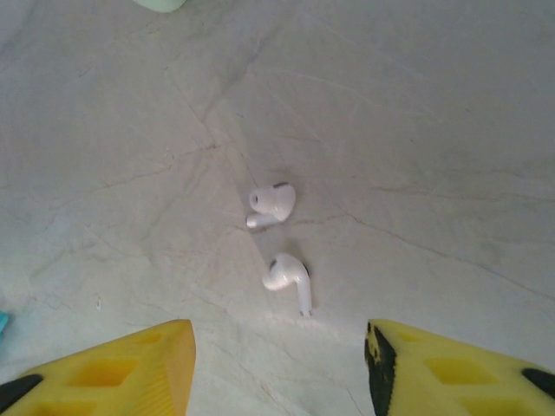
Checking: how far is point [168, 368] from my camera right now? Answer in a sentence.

Relative to the camera, point [168, 368] sits at a depth of 0.073 m.

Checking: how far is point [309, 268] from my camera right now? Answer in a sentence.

Relative to the camera, point [309, 268] sits at a depth of 0.170 m.

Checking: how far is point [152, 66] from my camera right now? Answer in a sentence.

Relative to the camera, point [152, 66] sits at a depth of 0.206 m.

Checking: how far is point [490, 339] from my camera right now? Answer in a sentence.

Relative to the camera, point [490, 339] sits at a depth of 0.135 m.

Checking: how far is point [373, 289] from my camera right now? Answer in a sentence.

Relative to the camera, point [373, 289] sits at a depth of 0.156 m.

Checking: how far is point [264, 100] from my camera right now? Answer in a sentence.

Relative to the camera, point [264, 100] sits at a depth of 0.172 m.

